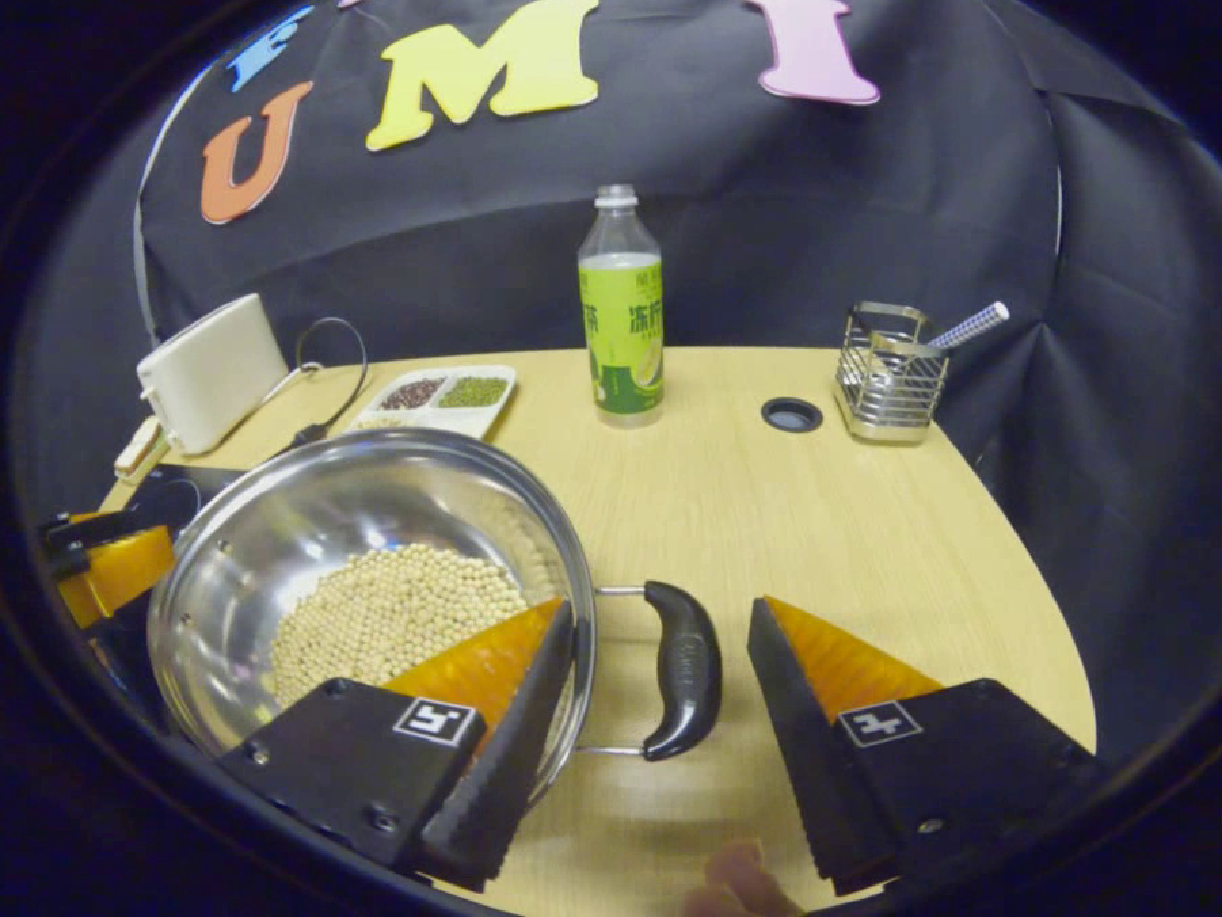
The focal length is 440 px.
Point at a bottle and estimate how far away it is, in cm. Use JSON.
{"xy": [619, 307], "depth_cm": 30.2}
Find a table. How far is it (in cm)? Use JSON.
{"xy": [792, 537], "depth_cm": 26.1}
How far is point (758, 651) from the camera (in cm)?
13.0
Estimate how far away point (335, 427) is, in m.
0.375
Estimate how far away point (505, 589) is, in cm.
20.9
